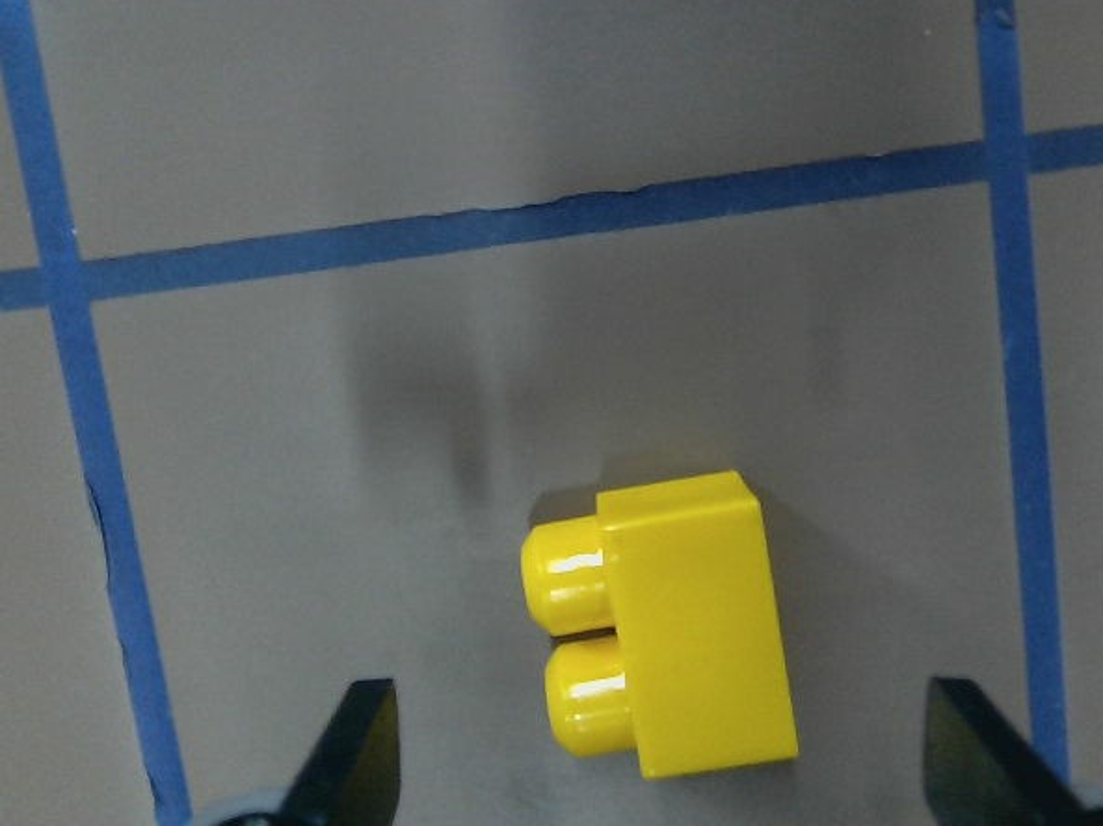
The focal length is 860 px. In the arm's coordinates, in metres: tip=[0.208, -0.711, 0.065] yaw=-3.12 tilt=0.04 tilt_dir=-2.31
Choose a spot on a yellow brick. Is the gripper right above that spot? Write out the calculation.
Yellow brick: at (700, 622)
Going straight down, the gripper lands at: (651, 621)
Offset right in the picture ~ 0.012 m
Offset up in the picture ~ 0.000 m
Picture right, in the arm's axes = (cos(yaw), sin(yaw)) = (cos(-3.12), sin(-3.12)) = (-1.000, -0.022)
Picture up, in the arm's axes = (-sin(yaw), cos(yaw)) = (0.022, -1.000)
Move = offset right * picture right + offset up * picture up = 0.012 * (-1.000, -0.022) + 0.000 * (0.022, -1.000) = (-0.012, 0.000) m
Goal = tip + move = (0.208, -0.711) + (-0.012, 0.000) = (0.196, -0.711) m
Length of the move = sqrt((-0.012)**2 + 0.000**2) = 0.012 m
Lined up (within 0.02 m)? 0.012 < 0.02, so yes
